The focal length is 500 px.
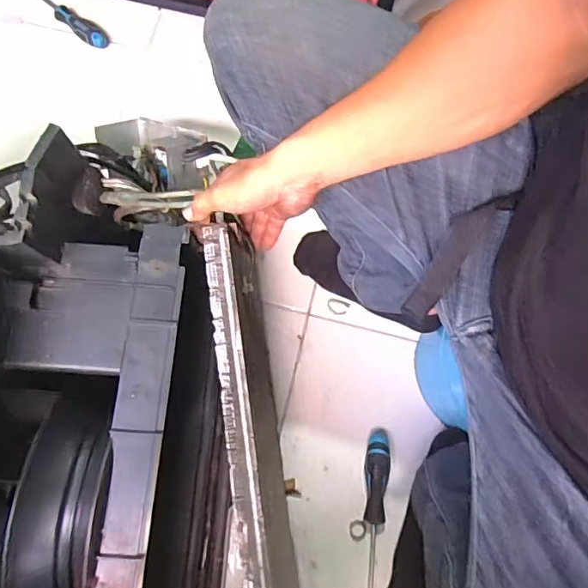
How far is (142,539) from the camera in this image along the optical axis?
461mm

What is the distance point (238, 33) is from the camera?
43.7cm

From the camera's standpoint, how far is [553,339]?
1.107ft

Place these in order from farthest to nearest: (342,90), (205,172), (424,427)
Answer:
1. (424,427)
2. (205,172)
3. (342,90)

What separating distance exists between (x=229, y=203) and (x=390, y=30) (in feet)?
0.70

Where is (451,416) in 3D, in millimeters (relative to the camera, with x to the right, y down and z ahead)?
(229, 176, 763)

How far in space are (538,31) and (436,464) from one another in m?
0.51

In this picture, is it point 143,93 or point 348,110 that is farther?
point 143,93

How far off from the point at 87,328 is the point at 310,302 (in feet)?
1.22

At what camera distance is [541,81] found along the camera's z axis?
13.34 inches

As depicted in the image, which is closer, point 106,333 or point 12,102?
point 106,333

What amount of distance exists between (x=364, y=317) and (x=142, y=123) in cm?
44.1

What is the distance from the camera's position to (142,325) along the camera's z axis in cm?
49.3

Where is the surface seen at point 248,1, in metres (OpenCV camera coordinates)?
(-0.042, -0.267, 0.436)

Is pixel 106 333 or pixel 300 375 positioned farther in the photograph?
pixel 300 375

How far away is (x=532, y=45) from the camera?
1.051 feet

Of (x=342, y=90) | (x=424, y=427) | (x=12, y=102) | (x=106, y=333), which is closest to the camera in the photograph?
(x=342, y=90)

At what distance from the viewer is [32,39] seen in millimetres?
883

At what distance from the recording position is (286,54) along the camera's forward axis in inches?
16.96

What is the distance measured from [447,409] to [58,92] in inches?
33.48

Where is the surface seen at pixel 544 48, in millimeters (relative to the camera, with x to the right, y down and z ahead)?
(165, -162, 321)

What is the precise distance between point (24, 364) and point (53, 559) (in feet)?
0.60

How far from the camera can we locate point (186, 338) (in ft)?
2.42
